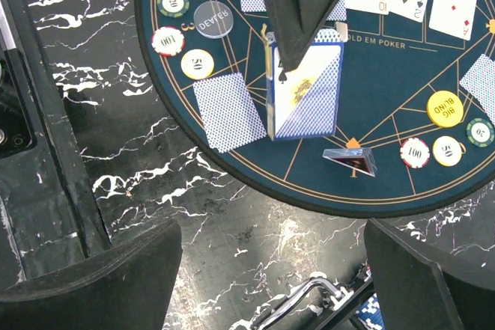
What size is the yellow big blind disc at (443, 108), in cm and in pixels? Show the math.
Actual span ~ 5.1 cm
Endpoints: (426, 112), (462, 105)
Span in the image = sqrt((462 - 426)**2 + (112 - 105)**2) = 37 px
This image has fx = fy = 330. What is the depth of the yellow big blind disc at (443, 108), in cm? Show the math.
Depth = focal length * actual span / span in the image = 330 * 5.1 / 37 = 45.5 cm
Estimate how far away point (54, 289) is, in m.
0.07
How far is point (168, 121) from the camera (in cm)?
39.6
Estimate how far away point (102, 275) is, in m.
0.08
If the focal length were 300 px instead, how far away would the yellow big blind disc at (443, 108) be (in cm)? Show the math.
Depth = focal length * actual span / span in the image = 300 * 5.1 / 37 = 41.4 cm
